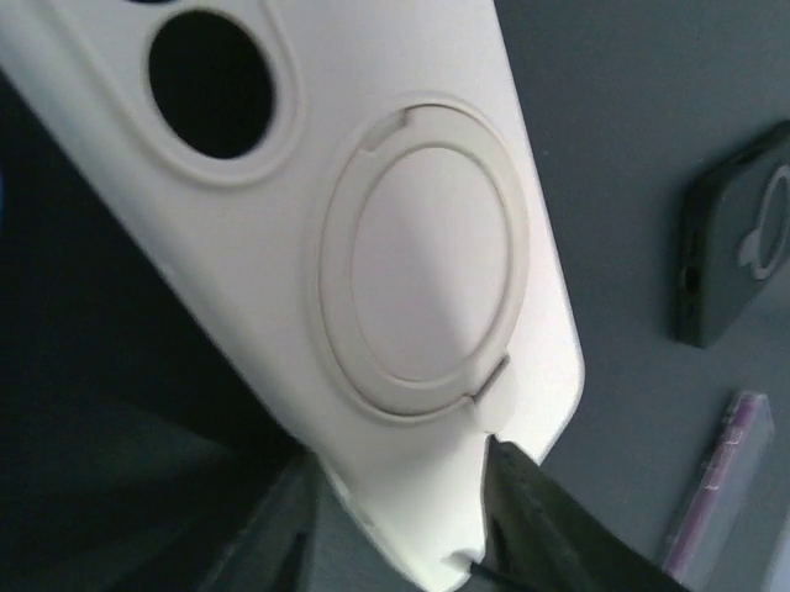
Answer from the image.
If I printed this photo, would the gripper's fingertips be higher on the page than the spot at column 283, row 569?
yes

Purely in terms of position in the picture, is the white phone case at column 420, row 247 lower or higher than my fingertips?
higher

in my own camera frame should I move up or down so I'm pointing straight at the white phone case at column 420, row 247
up

